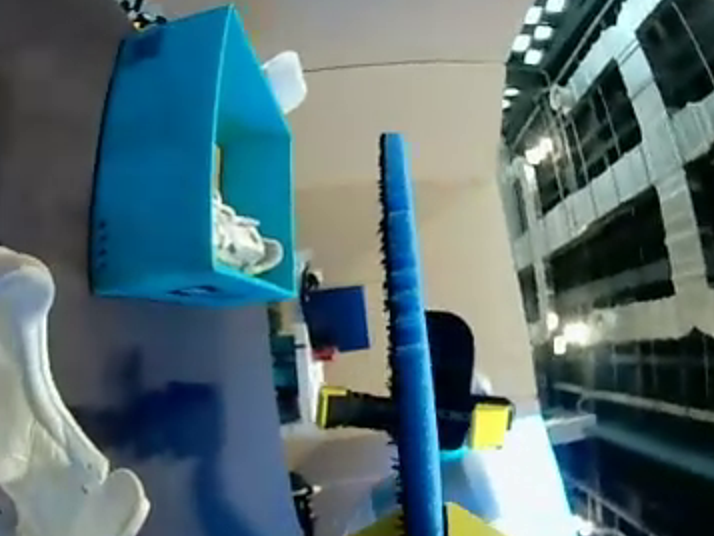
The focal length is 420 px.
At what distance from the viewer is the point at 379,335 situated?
2.41m

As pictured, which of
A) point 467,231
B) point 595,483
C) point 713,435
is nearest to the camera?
point 467,231

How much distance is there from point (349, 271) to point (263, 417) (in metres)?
1.74

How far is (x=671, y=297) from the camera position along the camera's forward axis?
445.9cm

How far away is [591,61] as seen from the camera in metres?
5.57

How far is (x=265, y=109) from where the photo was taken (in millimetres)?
636

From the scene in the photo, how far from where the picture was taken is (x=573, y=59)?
600.9cm

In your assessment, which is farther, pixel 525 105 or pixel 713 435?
pixel 525 105

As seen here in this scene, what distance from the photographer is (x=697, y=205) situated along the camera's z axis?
403.1 centimetres

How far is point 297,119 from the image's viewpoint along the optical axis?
2.53 m

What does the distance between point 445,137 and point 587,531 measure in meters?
7.22

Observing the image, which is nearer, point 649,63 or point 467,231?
point 467,231

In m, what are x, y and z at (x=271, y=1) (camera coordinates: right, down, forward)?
(-0.470, -1.312, 1.743)

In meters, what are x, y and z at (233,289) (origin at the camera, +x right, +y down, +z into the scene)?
(-0.147, 0.021, 0.487)

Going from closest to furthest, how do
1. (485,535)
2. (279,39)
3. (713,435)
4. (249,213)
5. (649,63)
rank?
(485,535) → (249,213) → (279,39) → (713,435) → (649,63)

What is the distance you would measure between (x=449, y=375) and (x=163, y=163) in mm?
322

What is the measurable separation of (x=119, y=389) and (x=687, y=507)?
253.00 inches

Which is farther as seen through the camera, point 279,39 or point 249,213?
point 279,39

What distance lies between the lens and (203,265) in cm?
34.7

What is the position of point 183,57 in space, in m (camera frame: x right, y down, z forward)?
(-0.189, -0.226, 0.380)

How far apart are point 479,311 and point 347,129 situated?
1396 millimetres

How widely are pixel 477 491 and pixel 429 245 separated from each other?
7.391ft

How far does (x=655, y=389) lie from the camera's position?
4.72 metres
